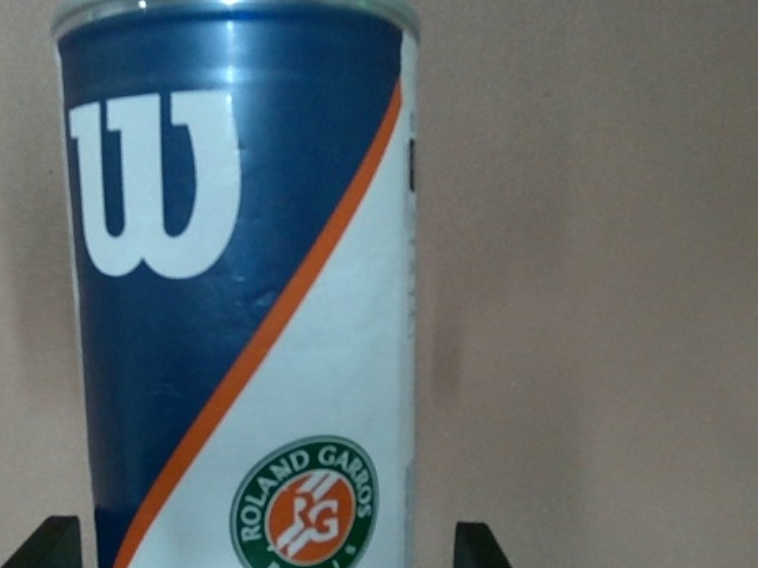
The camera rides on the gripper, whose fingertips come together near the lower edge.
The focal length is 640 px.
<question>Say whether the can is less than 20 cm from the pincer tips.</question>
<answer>yes</answer>
